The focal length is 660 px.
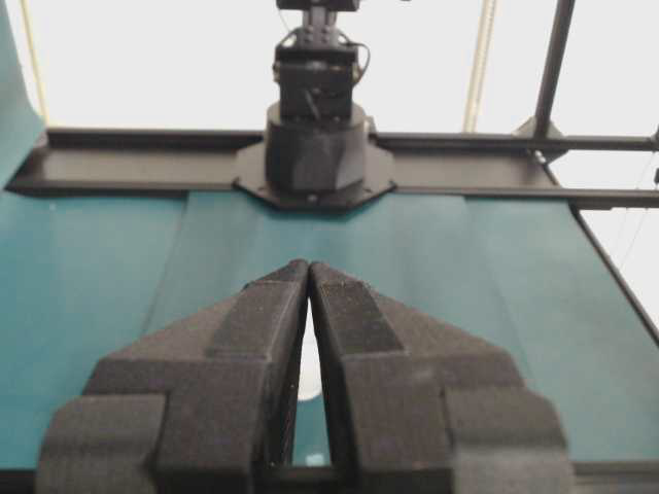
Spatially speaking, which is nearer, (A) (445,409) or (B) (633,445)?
(A) (445,409)

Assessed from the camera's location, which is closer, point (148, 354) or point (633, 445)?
point (148, 354)

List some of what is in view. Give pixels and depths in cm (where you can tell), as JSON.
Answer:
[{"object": "black frame rail", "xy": [125, 170], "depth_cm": 80.3}, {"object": "cup", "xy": [310, 376]}]

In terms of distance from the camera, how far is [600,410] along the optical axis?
0.482m

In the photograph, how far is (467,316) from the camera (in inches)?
22.30

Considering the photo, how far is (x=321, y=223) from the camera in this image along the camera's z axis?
69.9 centimetres

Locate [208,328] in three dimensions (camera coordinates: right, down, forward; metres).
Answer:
(-0.018, 0.014, 0.107)

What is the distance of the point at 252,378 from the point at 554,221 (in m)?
0.692

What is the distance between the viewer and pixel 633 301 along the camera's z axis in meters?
0.590

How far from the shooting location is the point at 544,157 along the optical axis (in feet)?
2.868

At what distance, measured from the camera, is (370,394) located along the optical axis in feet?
0.293

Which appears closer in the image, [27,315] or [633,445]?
[633,445]

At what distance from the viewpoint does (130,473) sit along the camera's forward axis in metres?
0.075

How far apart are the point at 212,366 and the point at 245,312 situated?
25mm

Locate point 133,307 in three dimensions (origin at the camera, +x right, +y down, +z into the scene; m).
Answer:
(-0.162, 0.057, 0.575)

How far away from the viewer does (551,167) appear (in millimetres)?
838

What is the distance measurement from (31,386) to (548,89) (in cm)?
70.9

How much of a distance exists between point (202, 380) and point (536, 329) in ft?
1.693
